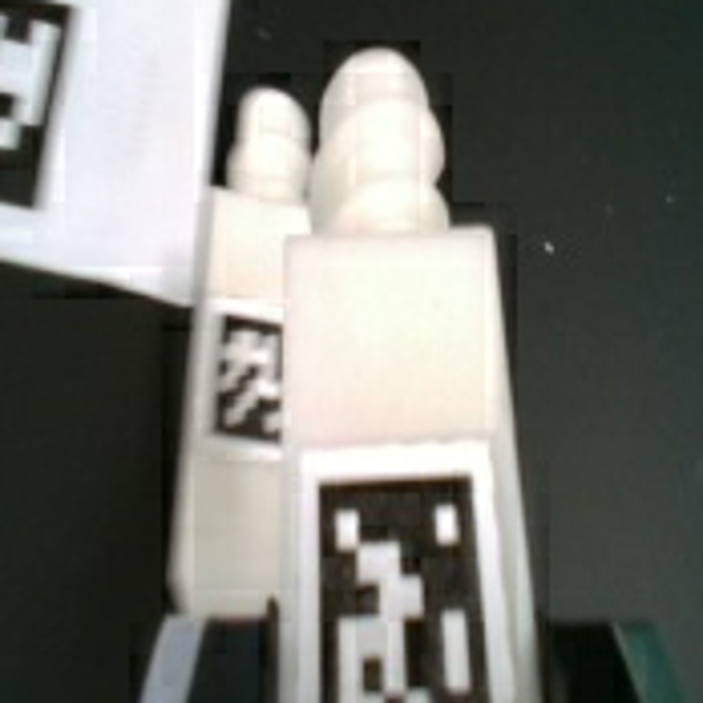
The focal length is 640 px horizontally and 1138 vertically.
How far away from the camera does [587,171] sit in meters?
0.219

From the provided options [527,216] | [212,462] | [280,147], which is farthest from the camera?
[527,216]

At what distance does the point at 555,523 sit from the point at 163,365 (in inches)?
4.63

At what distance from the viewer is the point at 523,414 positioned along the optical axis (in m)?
0.195

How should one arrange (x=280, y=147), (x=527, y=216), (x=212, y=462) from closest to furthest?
(x=212, y=462)
(x=280, y=147)
(x=527, y=216)

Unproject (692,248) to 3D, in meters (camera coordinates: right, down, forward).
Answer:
(0.116, -0.020, 0.215)

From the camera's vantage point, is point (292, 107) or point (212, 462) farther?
point (292, 107)

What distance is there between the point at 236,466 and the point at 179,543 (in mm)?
16

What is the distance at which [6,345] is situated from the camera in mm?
183

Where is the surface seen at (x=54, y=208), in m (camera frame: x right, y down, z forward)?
(-0.090, -0.024, 0.195)

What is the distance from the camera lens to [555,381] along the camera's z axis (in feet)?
0.654

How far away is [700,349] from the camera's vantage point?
20.6cm

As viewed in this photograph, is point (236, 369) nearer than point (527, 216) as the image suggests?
Yes

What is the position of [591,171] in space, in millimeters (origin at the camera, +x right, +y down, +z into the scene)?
(83, -35, 219)

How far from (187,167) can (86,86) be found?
0.037 meters

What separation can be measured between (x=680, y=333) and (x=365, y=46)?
0.118m

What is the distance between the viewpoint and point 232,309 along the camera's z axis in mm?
161

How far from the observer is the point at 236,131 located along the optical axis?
0.684 ft

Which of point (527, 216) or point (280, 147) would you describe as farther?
point (527, 216)

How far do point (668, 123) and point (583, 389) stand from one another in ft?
0.238

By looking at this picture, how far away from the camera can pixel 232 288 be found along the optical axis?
0.163 metres

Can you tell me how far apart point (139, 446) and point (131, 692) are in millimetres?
37

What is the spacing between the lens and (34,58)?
20.7 centimetres
